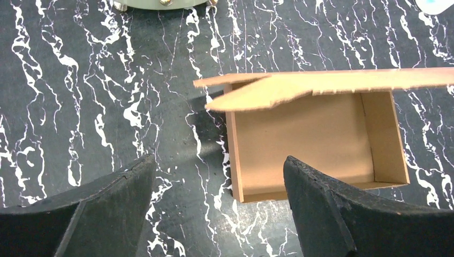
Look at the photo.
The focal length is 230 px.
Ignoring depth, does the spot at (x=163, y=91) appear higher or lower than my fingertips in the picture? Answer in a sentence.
The spot at (x=163, y=91) is higher in the picture.
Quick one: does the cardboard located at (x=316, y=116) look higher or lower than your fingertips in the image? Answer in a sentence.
The cardboard located at (x=316, y=116) is higher in the image.
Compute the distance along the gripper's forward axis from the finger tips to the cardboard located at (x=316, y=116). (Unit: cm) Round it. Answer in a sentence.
Along the tool axis, the cardboard located at (x=316, y=116) sits beyond the tool tip by 20 centimetres.
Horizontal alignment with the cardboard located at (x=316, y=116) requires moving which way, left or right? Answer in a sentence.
The cardboard located at (x=316, y=116) is positioned to the gripper's right.
